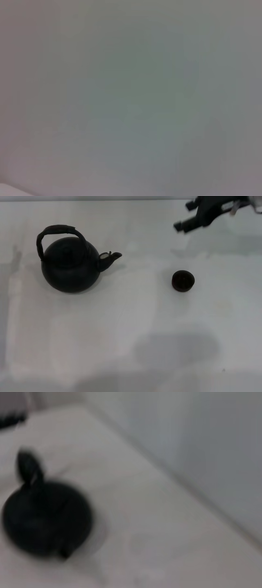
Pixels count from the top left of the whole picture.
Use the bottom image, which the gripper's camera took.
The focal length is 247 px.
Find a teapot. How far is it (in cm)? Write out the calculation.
Position in the image: (45, 519)
Endpoints: (14, 543), (62, 483)
Apparent size = √((62 - 14)² + (543 - 483)²) = 77 px
Real size ≈ 9.5 cm
Depth = focal length · real size / apparent size = 247 · 9.5 / 77 = 30.5 cm
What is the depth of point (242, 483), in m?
0.36
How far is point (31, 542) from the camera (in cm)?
30.3
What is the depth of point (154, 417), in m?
0.46
